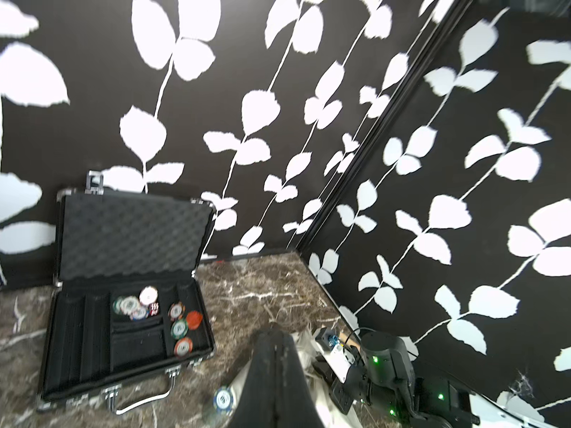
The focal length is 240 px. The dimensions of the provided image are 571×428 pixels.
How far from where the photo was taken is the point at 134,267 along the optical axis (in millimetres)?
559

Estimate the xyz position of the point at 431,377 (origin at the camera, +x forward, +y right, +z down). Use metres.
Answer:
(0.414, 0.241, 0.253)

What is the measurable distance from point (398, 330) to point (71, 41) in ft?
3.367

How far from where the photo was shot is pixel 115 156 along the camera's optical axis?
1.466 feet

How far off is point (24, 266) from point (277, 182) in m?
0.619

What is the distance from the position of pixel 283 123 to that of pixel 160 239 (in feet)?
1.342

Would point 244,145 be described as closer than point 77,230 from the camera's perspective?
No

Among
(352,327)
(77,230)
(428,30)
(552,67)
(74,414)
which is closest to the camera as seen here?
(74,414)

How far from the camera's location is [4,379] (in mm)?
376

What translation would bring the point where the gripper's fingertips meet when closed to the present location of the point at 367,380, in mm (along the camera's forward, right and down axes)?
(358, 152, 237)

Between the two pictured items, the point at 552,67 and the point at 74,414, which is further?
the point at 552,67

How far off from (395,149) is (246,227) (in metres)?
0.563

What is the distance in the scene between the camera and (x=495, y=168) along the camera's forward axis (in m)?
0.641

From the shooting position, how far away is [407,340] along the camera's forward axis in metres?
0.801

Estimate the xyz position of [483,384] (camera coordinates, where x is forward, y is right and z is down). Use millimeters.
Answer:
(667, 521, 420)

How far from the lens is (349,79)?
64.9 cm

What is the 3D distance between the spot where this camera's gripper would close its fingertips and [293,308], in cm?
74.4

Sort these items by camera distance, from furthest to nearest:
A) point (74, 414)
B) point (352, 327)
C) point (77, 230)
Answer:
point (352, 327)
point (77, 230)
point (74, 414)

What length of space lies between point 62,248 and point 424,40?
40.81 inches

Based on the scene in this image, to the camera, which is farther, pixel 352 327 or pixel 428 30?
pixel 352 327

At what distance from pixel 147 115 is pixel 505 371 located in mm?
996

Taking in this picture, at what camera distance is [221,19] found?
15.80 inches

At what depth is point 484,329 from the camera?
665 millimetres

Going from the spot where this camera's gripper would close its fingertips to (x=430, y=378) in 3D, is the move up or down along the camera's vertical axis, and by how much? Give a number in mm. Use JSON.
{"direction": "down", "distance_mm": 207}

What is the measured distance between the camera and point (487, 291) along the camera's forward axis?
65.9 centimetres

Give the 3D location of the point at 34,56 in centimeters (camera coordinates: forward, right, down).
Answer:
(31.0, -34.7, -20.4)

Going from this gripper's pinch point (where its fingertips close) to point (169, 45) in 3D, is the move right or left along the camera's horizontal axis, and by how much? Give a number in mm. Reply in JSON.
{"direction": "left", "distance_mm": 190}
